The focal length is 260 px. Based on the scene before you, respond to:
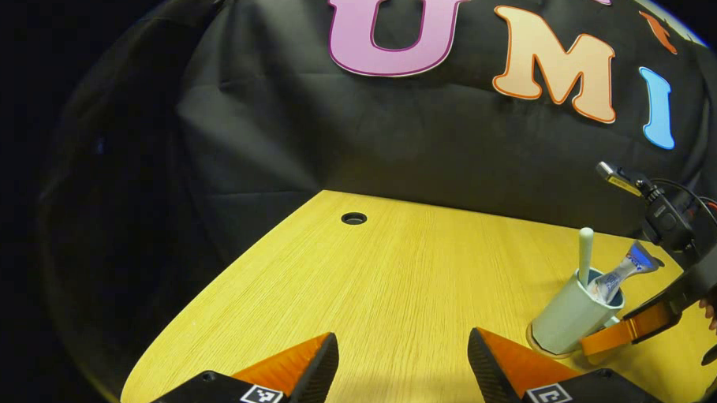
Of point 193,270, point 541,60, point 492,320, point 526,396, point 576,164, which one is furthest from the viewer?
point 193,270

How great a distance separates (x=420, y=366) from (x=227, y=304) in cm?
25.8

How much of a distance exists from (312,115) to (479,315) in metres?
0.567

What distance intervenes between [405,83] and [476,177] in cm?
28.8

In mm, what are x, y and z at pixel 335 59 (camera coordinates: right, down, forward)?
(-68, -366, 490)

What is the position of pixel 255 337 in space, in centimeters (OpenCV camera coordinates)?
(-12.9, 17.1, 23.6)

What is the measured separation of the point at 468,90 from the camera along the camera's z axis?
45.4cm

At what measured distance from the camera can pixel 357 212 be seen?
0.556 meters

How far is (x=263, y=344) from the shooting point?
228 mm

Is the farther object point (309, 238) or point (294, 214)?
point (294, 214)

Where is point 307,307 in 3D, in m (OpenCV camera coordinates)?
(-0.070, 0.149, 0.290)

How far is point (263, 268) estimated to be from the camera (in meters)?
0.362

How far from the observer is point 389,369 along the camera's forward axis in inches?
7.97

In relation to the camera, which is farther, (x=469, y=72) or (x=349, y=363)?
(x=469, y=72)

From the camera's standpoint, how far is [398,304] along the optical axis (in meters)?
0.299

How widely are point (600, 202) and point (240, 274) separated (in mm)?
830

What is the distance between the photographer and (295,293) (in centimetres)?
31.5

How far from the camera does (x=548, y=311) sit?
203 mm

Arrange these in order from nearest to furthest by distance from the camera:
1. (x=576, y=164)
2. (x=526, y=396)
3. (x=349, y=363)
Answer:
(x=526, y=396), (x=349, y=363), (x=576, y=164)

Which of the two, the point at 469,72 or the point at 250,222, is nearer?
the point at 469,72

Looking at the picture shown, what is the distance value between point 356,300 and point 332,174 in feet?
1.302

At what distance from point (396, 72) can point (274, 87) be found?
29.2 centimetres

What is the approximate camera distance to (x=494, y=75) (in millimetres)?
418
